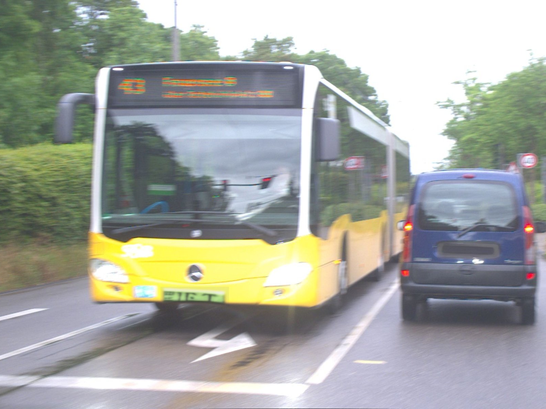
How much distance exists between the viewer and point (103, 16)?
7740 centimetres

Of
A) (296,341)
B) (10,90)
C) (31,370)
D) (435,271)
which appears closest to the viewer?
(31,370)

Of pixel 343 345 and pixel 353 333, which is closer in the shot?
pixel 343 345

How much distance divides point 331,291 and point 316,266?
64 cm

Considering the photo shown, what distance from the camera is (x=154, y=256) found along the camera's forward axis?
12.5 meters

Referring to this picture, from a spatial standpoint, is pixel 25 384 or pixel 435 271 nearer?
pixel 25 384

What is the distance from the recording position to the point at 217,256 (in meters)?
12.4

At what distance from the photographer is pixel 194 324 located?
12559mm

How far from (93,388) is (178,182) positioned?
590 cm

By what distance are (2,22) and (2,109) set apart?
15.4 feet

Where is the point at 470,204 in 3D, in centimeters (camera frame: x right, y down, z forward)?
(221, 0, 1305)

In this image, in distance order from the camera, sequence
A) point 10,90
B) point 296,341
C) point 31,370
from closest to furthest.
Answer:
1. point 31,370
2. point 296,341
3. point 10,90

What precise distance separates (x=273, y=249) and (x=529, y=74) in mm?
39157

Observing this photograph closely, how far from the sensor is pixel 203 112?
12.7 m

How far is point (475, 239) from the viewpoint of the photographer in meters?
12.9

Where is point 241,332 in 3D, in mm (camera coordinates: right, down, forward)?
(-338, 1358, 12490)

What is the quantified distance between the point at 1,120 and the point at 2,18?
488 cm

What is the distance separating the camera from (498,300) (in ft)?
43.6

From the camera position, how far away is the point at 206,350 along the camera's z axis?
431 inches

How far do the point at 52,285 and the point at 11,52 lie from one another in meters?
18.4

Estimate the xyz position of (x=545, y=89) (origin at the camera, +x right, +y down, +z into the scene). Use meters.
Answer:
(11.38, -4.80, 48.74)

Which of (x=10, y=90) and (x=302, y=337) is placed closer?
(x=302, y=337)

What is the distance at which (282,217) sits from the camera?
1235cm
